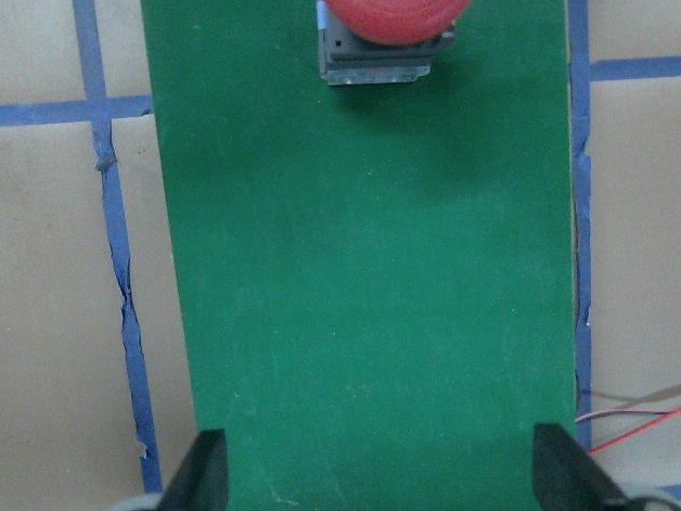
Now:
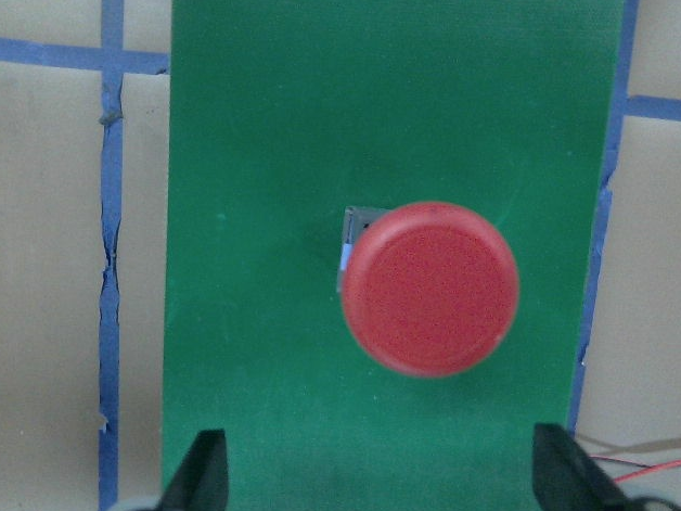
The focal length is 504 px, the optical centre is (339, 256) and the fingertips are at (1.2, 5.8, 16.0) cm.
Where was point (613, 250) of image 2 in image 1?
[600, 212]
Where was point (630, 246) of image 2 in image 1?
[616, 206]
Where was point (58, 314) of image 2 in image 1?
[85, 354]
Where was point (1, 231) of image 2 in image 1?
[20, 285]
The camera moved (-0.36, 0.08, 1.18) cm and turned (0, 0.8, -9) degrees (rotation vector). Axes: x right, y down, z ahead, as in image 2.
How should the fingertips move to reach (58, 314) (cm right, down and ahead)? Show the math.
Match in image 1: (85, 354)
Lens distortion: small
Corrected for the turn = (85, 354) rotated by (0, -0.8, 9) degrees = (64, 313)
Parallax in x = 64 − 58 = 6 px, too small to triangulate
Depth by eye ≈ 25.0 cm
Right of the camera = (x − centre x) × depth / focal length = (58 − 339) × 25.0 / 504 = -13.9 cm
Down from the camera = (y − centre y) × depth / focal length = (314 − 256) × 25.0 / 504 = 2.9 cm
Offset = (right, down, depth) − fingertips = (-13.9, 2.9, 25.0) − (1.2, 5.8, 16.0) = (-15.1, -2.9, 9.0) cm
Would closing now pinch that exact spot? no
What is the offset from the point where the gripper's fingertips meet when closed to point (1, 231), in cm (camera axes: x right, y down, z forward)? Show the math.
Match in image 1: (20, 285)
Lens distortion: small
Corrected for the turn = (20, 285) rotated by (0, -0.8, 9) degrees = (9, 234)
Parallax in x = 9 − 1 = 8 px, too small to triangulate
Depth by eye ≈ 24.3 cm
Right of the camera = (x − centre x) × depth / focal length = (1 − 339) × 24.3 / 504 = -16.3 cm
Down from the camera = (y − centre y) × depth / focal length = (231 − 256) × 24.3 / 504 = -1.2 cm
Offset = (right, down, depth) − fingertips = (-16.3, -1.2, 24.3) − (1.2, 5.8, 16.0) = (-17.5, -7.0, 8.3) cm
Would closing now pinch that exact spot? no
